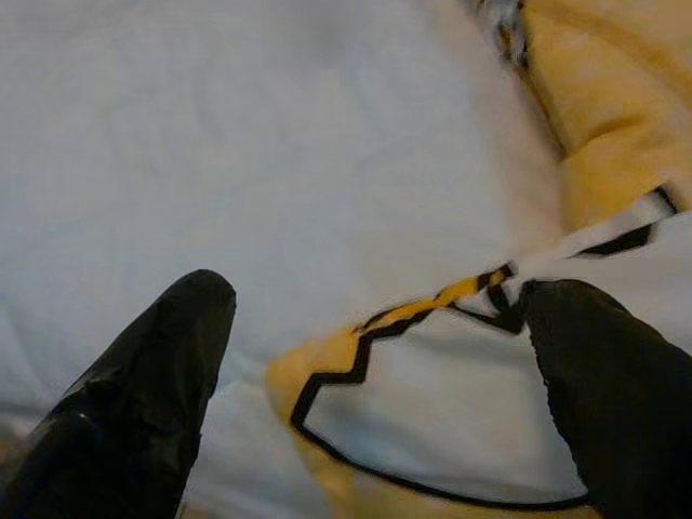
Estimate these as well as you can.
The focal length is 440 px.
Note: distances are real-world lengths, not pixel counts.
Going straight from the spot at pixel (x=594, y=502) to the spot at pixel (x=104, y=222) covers 25.5 cm.
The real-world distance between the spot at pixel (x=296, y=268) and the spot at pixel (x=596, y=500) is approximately 16.2 cm.
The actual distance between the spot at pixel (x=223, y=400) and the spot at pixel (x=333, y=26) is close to 26.2 cm.
